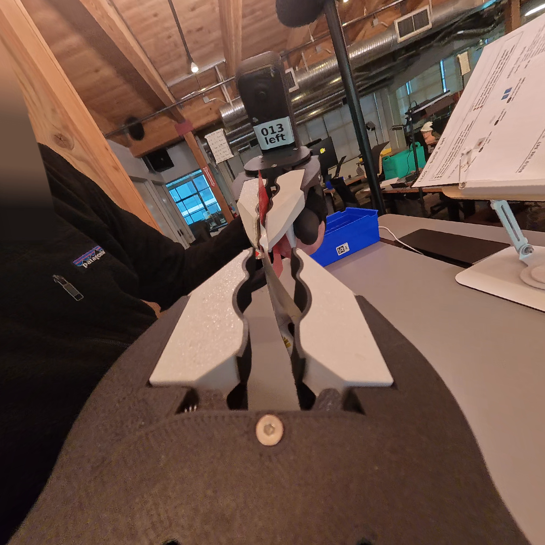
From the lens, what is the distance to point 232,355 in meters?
0.07

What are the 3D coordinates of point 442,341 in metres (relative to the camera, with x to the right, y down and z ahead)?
(0.259, 0.106, 0.349)

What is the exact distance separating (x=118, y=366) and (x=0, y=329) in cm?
22.9

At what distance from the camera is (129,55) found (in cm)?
248.2

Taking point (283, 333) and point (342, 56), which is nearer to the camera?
point (283, 333)

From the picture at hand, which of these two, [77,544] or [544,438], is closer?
[77,544]

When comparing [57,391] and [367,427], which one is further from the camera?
[57,391]

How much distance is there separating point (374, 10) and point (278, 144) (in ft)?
18.27

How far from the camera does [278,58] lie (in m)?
0.20

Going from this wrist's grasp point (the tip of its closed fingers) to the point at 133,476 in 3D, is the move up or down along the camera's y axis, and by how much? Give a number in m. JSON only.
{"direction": "down", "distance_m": 0.053}

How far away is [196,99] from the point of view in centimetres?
455.8

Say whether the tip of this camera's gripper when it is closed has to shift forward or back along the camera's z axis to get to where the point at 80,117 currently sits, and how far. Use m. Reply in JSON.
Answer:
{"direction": "forward", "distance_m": 0.555}

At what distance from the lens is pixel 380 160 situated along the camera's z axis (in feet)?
9.81

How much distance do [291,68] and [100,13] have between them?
314.3 cm

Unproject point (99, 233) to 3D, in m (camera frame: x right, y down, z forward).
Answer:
(-0.253, -0.057, 0.335)

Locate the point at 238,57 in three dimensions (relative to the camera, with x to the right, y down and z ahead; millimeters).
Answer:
(-517, -3220, 3429)

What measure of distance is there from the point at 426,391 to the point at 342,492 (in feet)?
0.12

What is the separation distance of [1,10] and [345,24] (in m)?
4.93

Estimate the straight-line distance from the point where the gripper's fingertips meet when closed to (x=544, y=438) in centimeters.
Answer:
31.8

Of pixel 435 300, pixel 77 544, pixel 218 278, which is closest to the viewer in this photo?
pixel 77 544

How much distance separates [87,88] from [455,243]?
480.4 cm

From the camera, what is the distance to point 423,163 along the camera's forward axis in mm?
3014

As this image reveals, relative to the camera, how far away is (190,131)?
4.76 metres

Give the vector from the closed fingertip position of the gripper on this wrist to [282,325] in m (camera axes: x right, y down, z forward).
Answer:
(0.006, 0.053, 0.011)

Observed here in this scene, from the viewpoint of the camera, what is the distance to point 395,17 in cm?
431.8

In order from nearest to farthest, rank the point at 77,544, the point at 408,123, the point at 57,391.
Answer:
the point at 77,544 → the point at 57,391 → the point at 408,123

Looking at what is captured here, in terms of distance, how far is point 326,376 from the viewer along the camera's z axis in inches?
2.62
